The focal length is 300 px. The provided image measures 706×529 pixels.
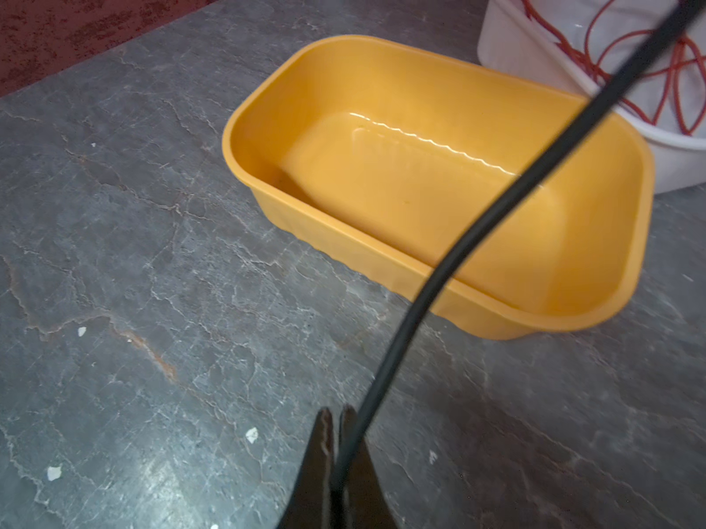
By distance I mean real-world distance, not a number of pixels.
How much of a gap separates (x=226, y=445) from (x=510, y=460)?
0.16 m

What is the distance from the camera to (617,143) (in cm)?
19.7

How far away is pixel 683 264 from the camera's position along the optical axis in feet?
0.75

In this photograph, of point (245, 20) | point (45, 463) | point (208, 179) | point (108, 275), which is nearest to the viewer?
point (45, 463)

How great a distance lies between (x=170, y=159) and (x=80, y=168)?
88 millimetres

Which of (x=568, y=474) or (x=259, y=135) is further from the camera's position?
(x=259, y=135)

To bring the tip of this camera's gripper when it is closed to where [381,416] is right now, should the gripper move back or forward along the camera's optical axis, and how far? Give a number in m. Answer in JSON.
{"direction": "forward", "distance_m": 0.085}

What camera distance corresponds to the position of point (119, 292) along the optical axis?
211mm

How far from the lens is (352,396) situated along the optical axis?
18.4cm

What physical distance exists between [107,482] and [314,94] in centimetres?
29.5

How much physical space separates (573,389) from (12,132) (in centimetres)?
54.2

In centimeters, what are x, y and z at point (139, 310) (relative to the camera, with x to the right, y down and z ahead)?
(-15.6, 3.1, 20.5)

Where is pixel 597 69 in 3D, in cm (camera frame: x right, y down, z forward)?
(23.8, -18.0, 30.8)

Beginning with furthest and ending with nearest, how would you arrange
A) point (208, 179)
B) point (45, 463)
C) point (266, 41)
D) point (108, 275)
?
point (266, 41) > point (208, 179) > point (108, 275) > point (45, 463)

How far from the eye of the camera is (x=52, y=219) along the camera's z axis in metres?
0.24

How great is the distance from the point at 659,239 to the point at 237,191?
0.33 m

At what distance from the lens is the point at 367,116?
28.0cm

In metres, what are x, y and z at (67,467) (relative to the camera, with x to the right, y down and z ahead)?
(-0.167, 0.112, 0.164)

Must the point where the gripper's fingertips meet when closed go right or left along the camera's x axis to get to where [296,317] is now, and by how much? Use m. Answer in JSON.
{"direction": "left", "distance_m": 0.031}

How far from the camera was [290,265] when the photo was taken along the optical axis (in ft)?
0.73

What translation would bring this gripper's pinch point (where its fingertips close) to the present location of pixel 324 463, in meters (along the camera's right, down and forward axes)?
(0.002, -0.004, -0.025)

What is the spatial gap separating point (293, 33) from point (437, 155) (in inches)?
10.13

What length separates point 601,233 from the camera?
186 mm

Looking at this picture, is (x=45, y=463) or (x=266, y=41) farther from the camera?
(x=266, y=41)

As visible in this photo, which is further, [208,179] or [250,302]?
[208,179]

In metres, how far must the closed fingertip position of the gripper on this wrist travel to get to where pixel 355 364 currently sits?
0.10

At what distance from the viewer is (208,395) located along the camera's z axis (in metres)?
0.18
